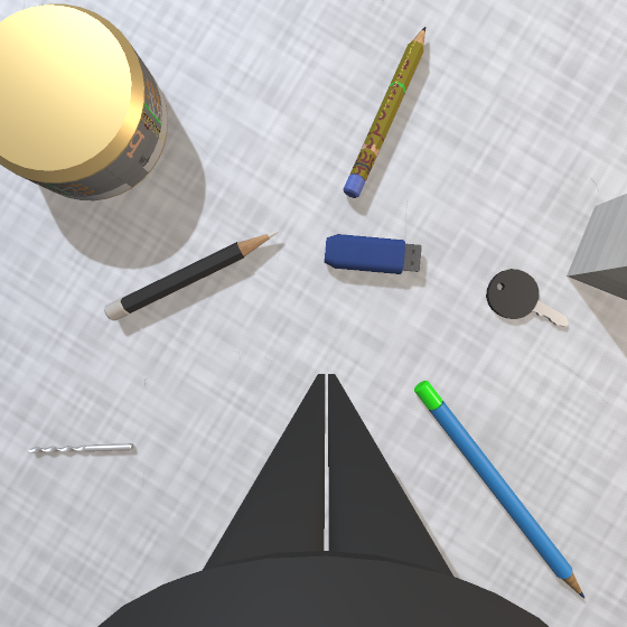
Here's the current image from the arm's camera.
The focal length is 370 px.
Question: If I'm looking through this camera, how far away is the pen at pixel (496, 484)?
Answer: approximately 190 mm

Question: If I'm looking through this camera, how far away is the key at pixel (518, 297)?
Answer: approximately 197 mm

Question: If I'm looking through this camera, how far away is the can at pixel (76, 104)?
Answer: approximately 169 mm

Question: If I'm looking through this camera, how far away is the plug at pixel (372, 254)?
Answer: approximately 192 mm

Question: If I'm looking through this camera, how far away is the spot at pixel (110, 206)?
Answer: approximately 204 mm

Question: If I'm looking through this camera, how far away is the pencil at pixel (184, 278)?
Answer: approximately 193 mm

